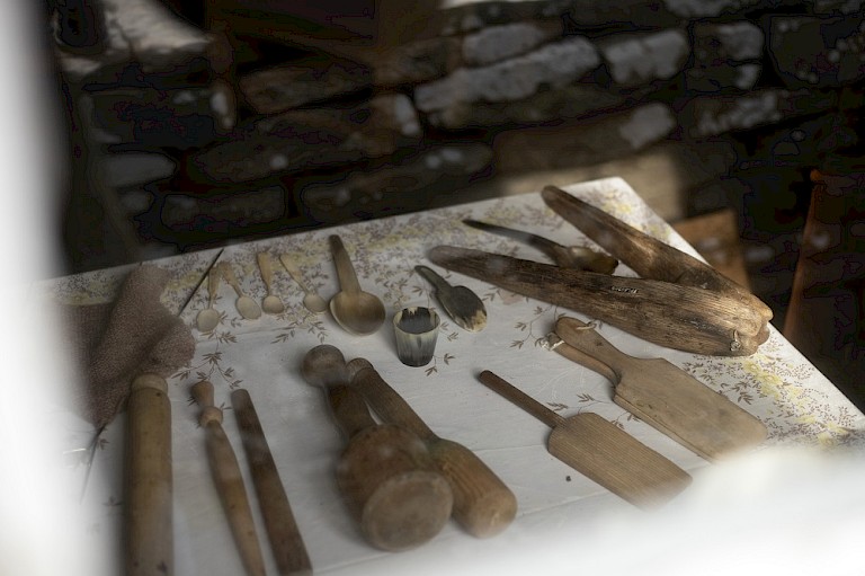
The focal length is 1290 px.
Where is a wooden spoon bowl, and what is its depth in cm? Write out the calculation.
Pixel: (353, 298)
Edges: (331, 236), (366, 334)
Apparent span = sqrt((366 - 331)^2 + (334 - 236)^2) = 104 px
Physical span ≈ 14.0 cm
Depth = focal length * physical span / apparent span = 1290 * 14.0 / 104 = 173.7 cm
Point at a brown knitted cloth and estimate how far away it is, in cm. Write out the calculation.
Pixel: (124, 343)
Edges: (78, 411), (169, 274)
Apparent span = sqrt((169 - 78)^2 + (411 - 274)^2) = 164 px
Physical span ≈ 20.6 cm
Depth = focal length * physical span / apparent span = 1290 * 20.6 / 164 = 162.0 cm
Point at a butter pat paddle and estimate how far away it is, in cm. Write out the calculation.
Pixel: (663, 396)
Edges: (555, 330), (751, 445)
Apparent span = sqrt((751 - 555)^2 + (445 - 330)^2) = 227 px
Physical span ≈ 27.5 cm
Depth = focal length * physical span / apparent span = 1290 * 27.5 / 227 = 156.3 cm
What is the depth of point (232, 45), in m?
1.55
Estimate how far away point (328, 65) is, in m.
1.64
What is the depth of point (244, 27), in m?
1.53
